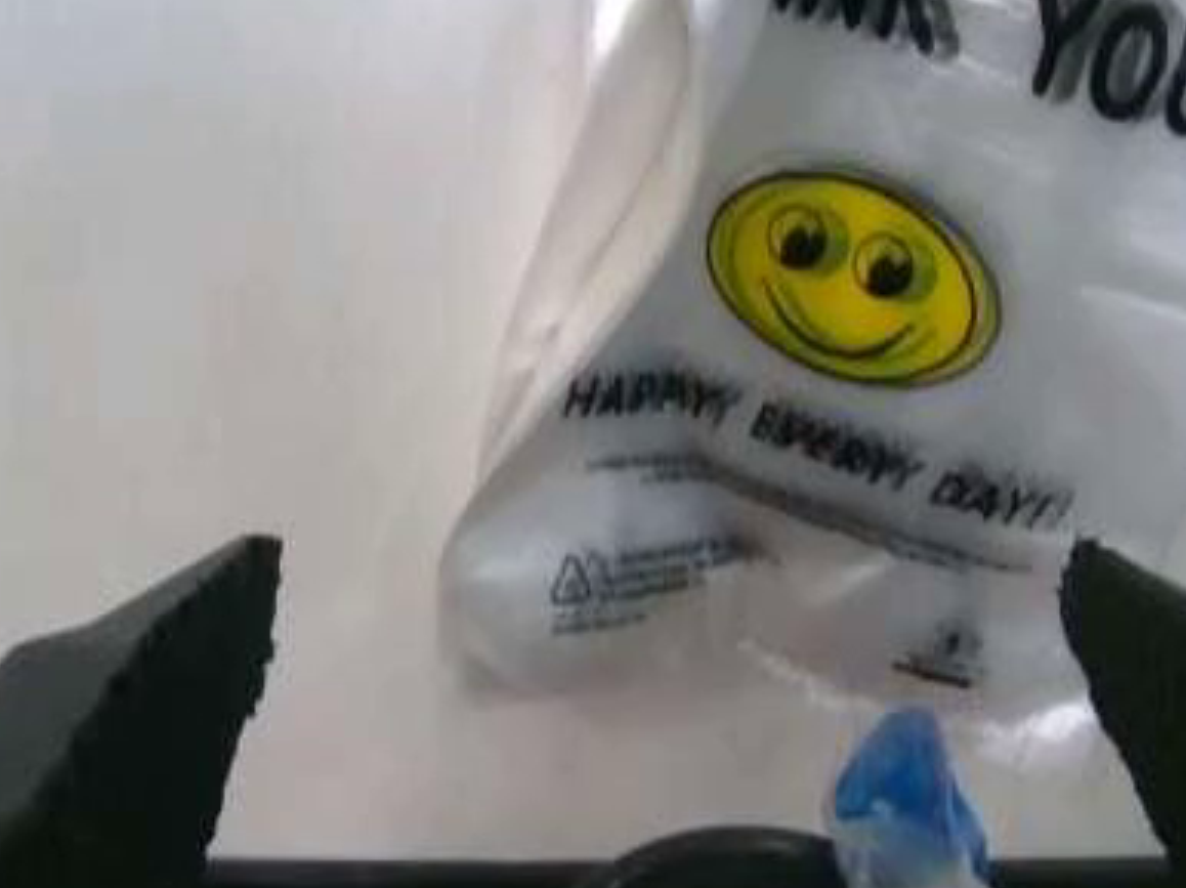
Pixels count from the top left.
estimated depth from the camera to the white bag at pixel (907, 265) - 40 cm
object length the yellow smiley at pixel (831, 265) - 12 cm
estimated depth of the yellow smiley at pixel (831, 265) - 40 cm
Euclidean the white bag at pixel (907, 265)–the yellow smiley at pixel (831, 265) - 3 cm
